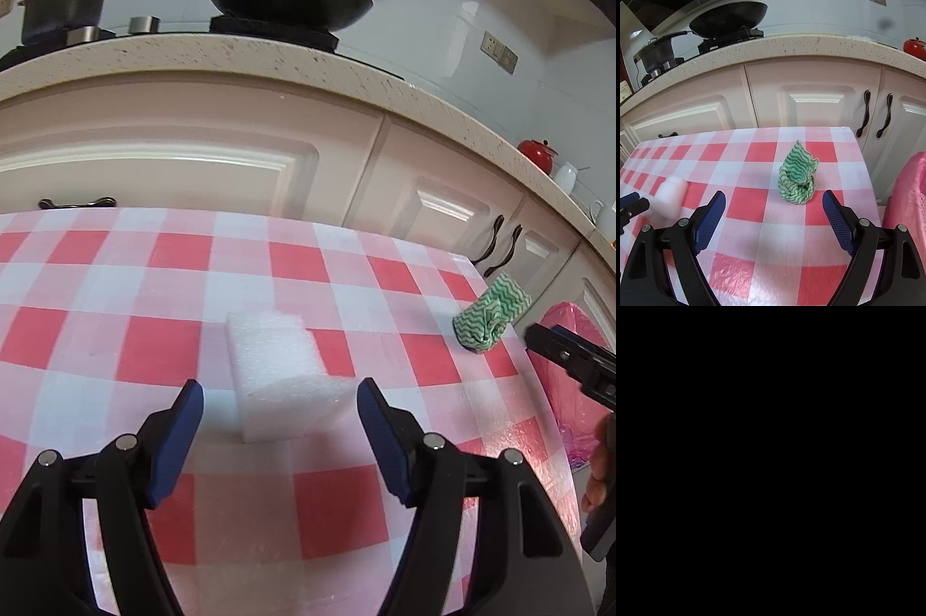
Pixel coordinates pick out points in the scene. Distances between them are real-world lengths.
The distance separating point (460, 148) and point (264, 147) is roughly 24.7 cm.
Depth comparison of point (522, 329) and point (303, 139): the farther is point (522, 329).
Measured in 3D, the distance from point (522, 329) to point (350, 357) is 67.9 cm.
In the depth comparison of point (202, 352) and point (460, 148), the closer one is point (202, 352).
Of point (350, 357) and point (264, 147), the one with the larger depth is point (264, 147).
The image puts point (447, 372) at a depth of 24.4 cm.
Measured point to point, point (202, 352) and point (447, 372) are 21.2 cm apart.
